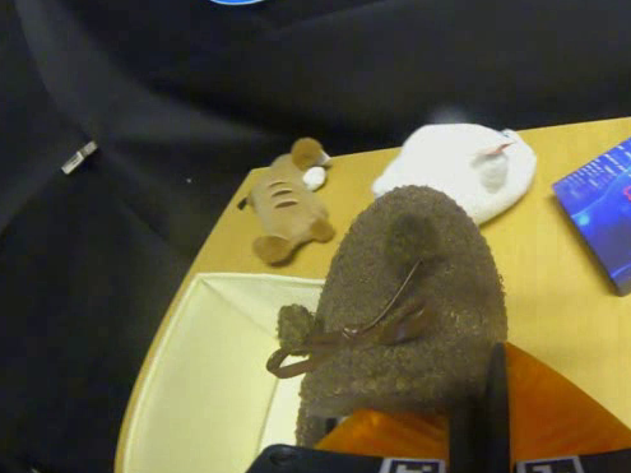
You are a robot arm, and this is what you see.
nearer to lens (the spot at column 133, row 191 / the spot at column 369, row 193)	the spot at column 369, row 193
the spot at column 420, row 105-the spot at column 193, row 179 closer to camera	the spot at column 420, row 105
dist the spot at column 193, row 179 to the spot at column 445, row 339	96 centimetres
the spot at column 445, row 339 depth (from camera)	12 centimetres
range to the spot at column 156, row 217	104 centimetres
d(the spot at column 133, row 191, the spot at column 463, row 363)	104 centimetres
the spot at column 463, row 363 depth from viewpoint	12 centimetres
